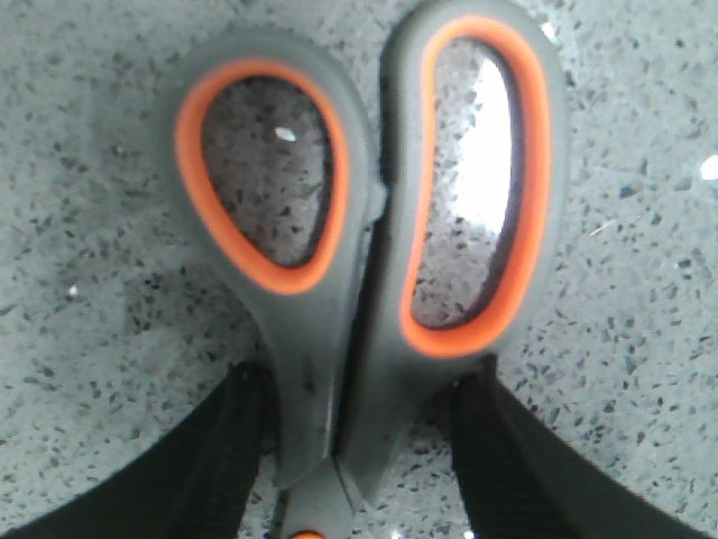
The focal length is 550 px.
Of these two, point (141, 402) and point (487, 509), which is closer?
point (487, 509)

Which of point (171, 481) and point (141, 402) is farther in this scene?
point (141, 402)

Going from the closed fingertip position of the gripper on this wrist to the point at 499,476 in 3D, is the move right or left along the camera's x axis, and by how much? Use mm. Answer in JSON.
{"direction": "right", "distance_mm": 22}

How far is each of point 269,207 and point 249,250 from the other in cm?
1.1

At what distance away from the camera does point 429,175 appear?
0.104 m

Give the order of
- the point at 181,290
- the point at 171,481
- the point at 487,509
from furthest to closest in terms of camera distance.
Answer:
1. the point at 181,290
2. the point at 487,509
3. the point at 171,481

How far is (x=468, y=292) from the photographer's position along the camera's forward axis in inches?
4.72

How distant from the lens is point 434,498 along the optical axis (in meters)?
0.132

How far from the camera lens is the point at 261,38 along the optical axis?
100 mm

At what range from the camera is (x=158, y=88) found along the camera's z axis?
4.31 inches

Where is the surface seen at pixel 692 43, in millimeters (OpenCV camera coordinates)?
(65, -40, 108)

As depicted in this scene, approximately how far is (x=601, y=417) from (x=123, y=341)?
0.354 ft

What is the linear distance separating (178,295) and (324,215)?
1.42 inches

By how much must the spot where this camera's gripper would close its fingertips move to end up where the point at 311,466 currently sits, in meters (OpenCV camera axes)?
(-0.010, 0.014, 0.002)

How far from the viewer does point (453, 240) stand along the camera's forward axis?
11.7 centimetres

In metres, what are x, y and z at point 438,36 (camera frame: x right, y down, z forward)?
(0.014, -0.037, 0.099)

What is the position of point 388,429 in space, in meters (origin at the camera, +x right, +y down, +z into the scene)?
(0.006, 0.038, 0.116)

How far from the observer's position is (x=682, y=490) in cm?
13.1

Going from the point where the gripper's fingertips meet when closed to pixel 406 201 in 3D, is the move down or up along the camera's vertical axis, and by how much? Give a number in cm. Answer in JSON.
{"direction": "up", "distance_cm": 4.2}

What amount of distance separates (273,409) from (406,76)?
0.245 feet

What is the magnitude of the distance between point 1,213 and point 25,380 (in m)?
0.037

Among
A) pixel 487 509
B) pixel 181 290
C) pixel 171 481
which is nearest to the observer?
pixel 171 481

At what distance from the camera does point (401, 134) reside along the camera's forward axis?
0.103 meters

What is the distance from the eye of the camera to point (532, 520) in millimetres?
73

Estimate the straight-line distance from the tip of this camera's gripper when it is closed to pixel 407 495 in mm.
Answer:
32

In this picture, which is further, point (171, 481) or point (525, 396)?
point (525, 396)

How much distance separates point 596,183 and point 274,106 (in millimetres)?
68
